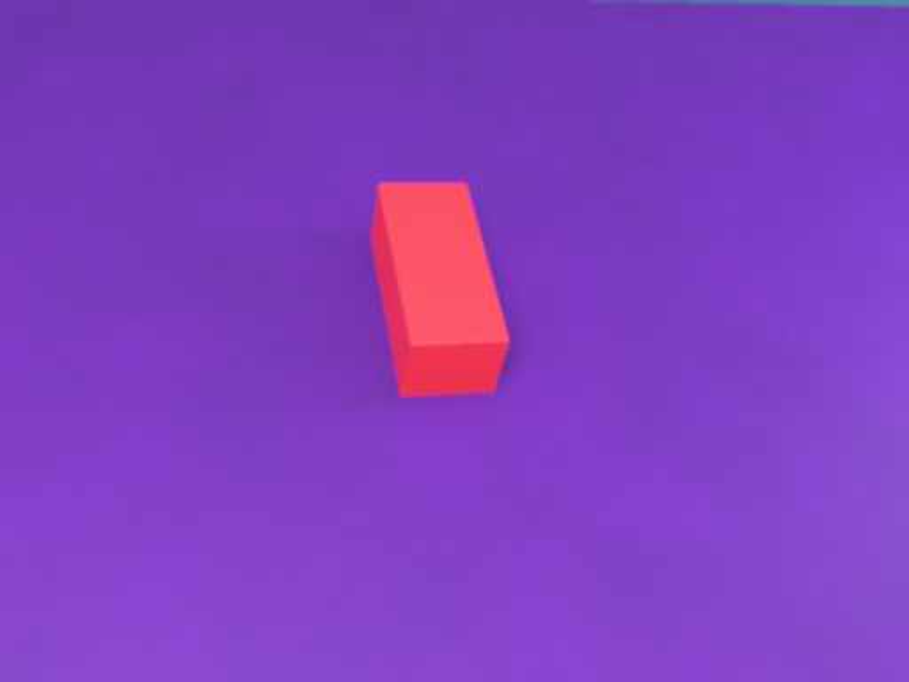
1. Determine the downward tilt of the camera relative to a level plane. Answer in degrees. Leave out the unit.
49
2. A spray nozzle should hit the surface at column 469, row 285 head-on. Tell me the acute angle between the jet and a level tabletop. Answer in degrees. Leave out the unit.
90
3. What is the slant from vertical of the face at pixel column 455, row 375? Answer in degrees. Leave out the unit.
0
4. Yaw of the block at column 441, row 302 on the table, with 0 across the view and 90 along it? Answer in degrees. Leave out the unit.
79
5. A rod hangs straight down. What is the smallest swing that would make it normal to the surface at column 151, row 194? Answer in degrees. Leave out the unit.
0
